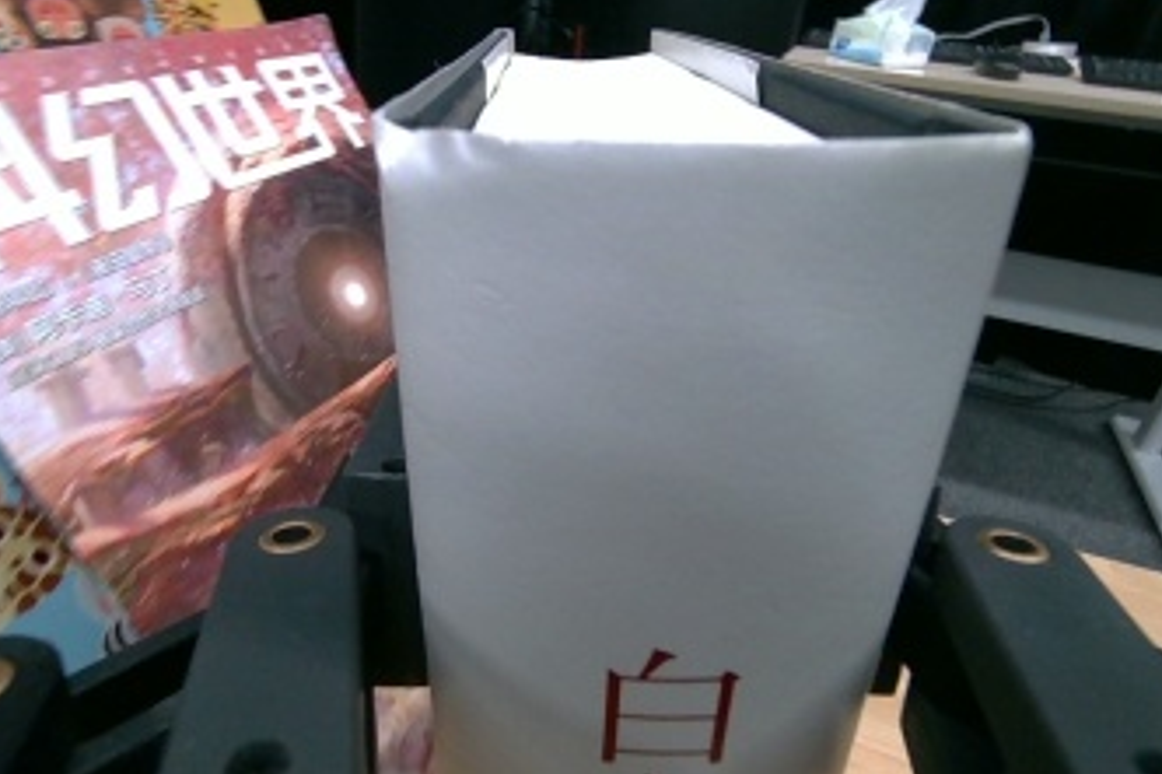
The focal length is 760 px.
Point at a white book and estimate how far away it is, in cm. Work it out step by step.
Pixel: (680, 460)
Edge pixels: (404, 418), (953, 418)
Size in the image = 953 - 404 = 549 px
True size ≈ 4.5 cm
Distance from the camera = focal length * true size / size in the image = 760 * 4.5 / 549 = 6.2 cm
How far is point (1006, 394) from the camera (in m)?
1.813
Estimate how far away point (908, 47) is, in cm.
117.4
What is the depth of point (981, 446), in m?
1.615
